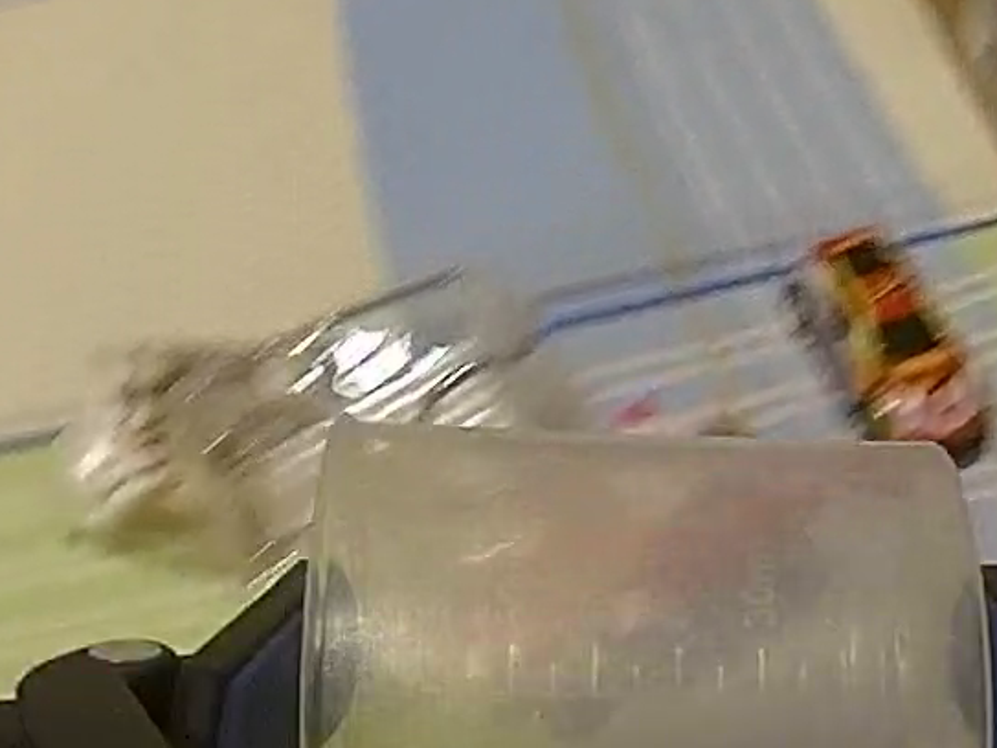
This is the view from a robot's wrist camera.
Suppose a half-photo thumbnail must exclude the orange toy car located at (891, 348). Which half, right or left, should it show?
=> left
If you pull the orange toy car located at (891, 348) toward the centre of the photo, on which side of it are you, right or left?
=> left
